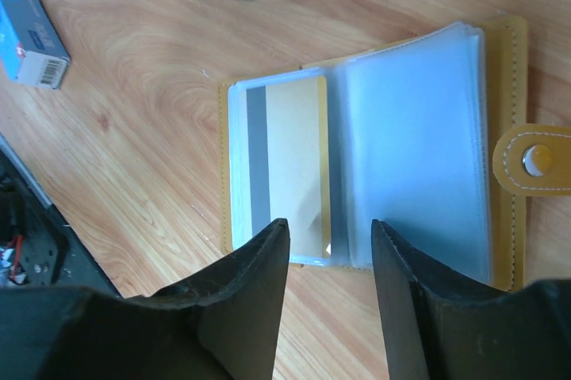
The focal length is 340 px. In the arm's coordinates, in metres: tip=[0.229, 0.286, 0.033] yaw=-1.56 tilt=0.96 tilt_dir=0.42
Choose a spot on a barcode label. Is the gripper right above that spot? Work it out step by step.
Barcode label: pixel (52, 69)
Spot straight below the gripper: (327, 227)
Offset right in the picture ≈ -0.281 m
Offset up in the picture ≈ 0.121 m
Picture right, in the arm's axes = (cos(yaw), sin(yaw)) = (cos(-1.56), sin(-1.56)) = (0.011, -1.000)
Picture up, in the arm's axes = (-sin(yaw), cos(yaw)) = (1.000, 0.011)
Move = offset right * picture right + offset up * picture up = -0.281 * (0.011, -1.000) + 0.121 * (1.000, 0.011) = (0.118, 0.282) m
Goal = tip + move = (0.229, 0.286) + (0.118, 0.282) = (0.347, 0.568) m
Length of the move = sqrt(0.118^2 + 0.282^2) = 0.306 m
Lined up (within 0.02 m)? 0.306 >= 0.02, so no
